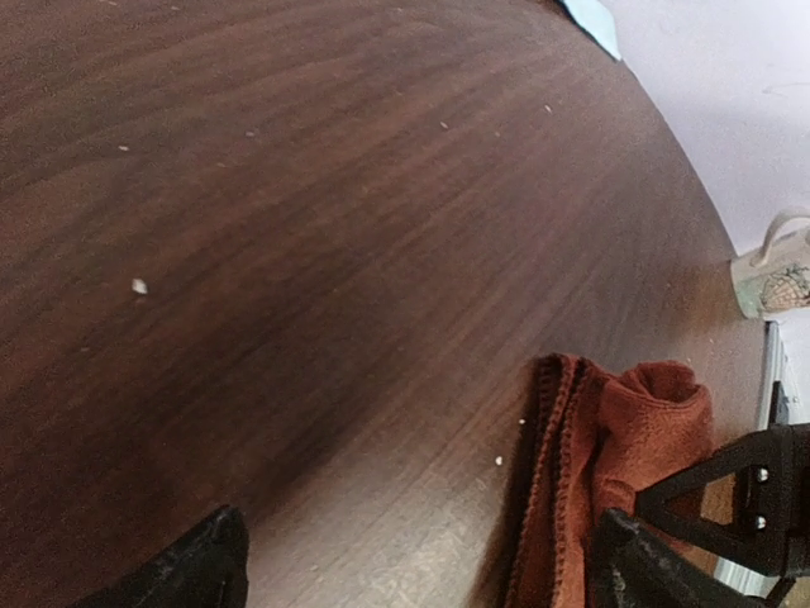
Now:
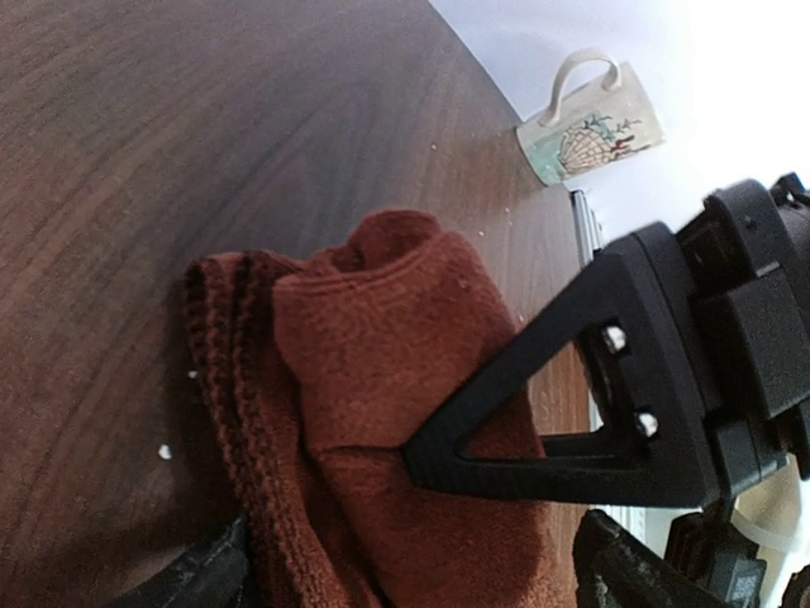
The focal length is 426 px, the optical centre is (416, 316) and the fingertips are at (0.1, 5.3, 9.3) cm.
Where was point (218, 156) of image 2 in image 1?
[550, 287]
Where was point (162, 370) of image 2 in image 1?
[509, 415]
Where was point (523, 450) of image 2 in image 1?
[693, 515]
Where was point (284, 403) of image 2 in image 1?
[586, 445]
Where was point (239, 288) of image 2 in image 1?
[576, 377]
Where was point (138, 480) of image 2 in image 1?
[482, 472]
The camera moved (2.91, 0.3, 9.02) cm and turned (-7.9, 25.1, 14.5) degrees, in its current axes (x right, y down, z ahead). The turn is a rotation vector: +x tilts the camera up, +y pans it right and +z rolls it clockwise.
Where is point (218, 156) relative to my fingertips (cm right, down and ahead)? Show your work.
Match in image 1: (550, 287)
Lens distortion: too large to triangulate
Estimated depth ≈ 12.1 cm
Right of the camera ≈ -6.4 cm
Down from the camera ≈ -5.2 cm
From the fingertips = (right, down, depth) − fingertips = (-6.4, -5.2, 12.1) − (0.1, 5.3, 9.3) = (-6.5, -10.5, 2.8) cm
Between the fingers? no
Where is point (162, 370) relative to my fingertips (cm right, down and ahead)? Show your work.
Match in image 1: (509, 415)
Lens distortion: too large to triangulate
Estimated depth ≈ 9.1 cm
Right of the camera ≈ -6.2 cm
Down from the camera ≈ 1.3 cm
From the fingertips = (right, down, depth) − fingertips = (-6.2, 1.3, 9.1) − (0.1, 5.3, 9.3) = (-6.3, -4.0, -0.2) cm
Between the fingers? no
